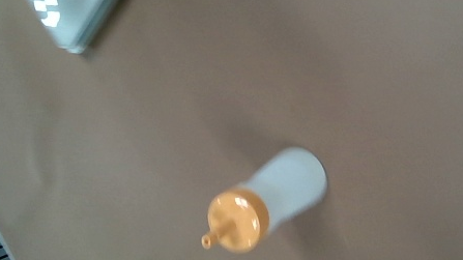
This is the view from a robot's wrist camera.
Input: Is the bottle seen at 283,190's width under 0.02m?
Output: No
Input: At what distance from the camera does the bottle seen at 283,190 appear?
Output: Around 0.394m
